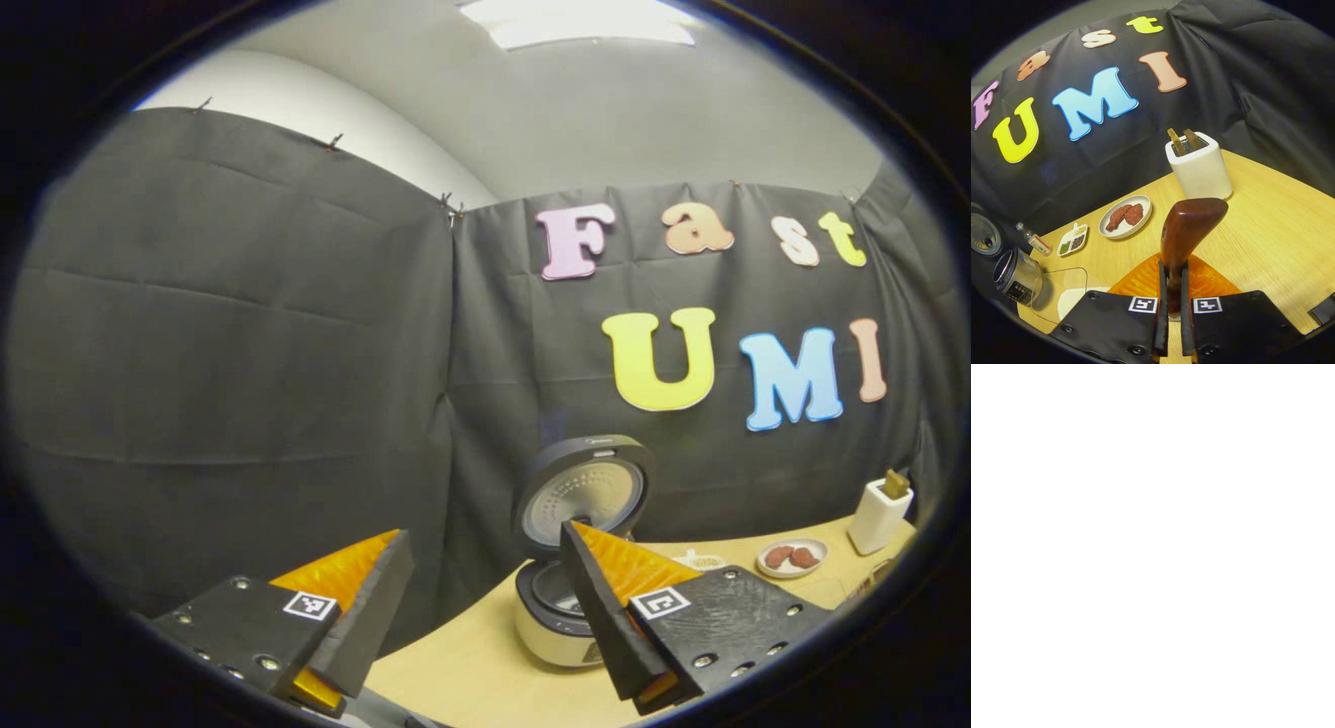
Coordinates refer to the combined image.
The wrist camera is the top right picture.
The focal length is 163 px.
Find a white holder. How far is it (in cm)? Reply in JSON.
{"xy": [1200, 167], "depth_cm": 35.1}
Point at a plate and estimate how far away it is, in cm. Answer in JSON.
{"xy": [1125, 216], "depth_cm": 50.0}
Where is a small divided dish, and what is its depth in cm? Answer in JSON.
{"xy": [1072, 241], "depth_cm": 50.0}
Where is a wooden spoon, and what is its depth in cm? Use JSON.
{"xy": [1187, 235], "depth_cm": 8.6}
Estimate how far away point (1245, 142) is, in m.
0.812
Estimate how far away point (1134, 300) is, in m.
0.061
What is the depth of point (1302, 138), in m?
0.552
